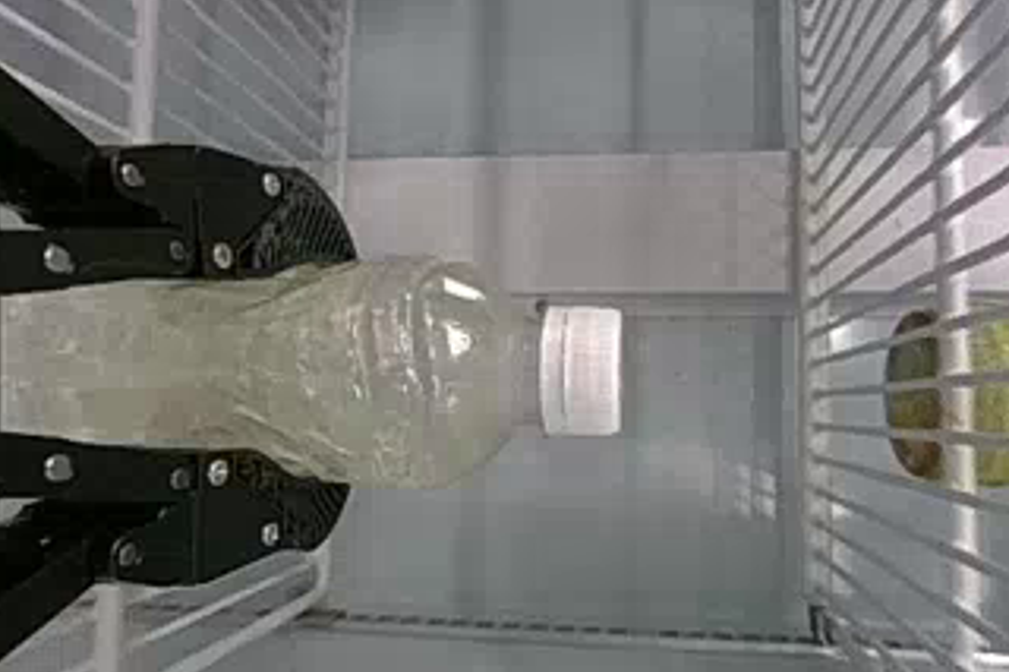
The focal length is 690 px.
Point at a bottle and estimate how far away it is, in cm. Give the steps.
Position in the image: (367, 370)
Endpoints: (310, 266), (310, 474)
Span in pixels = 474 - 266 = 208 px
True span ≈ 4.5 cm
Distance = focal length * true span / span in pixels = 690 * 4.5 / 208 = 14.9 cm
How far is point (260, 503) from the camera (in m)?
0.145
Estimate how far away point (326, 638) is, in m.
0.356
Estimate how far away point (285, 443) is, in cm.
14.4
